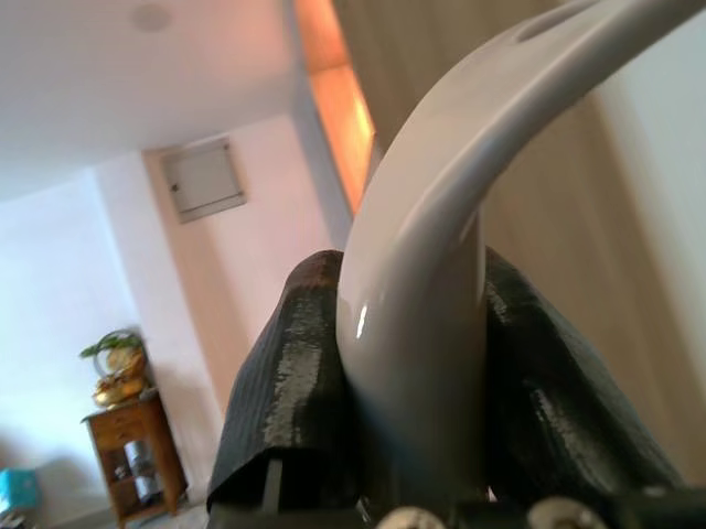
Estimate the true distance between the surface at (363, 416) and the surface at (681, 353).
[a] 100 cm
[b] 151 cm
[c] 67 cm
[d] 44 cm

[a] 100 cm

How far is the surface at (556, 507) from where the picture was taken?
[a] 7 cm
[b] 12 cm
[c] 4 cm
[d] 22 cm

[a] 7 cm

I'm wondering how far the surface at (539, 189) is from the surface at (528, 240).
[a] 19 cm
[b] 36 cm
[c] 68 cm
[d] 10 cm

[d] 10 cm

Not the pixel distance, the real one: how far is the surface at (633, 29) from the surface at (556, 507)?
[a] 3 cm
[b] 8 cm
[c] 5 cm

[b] 8 cm

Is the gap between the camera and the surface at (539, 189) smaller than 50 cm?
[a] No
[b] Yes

[a] No

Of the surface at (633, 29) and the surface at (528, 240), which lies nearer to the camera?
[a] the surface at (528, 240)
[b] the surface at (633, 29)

[b] the surface at (633, 29)

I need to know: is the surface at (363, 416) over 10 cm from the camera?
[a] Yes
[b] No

[b] No

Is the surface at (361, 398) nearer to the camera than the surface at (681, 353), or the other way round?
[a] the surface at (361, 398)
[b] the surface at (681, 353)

[a] the surface at (361, 398)

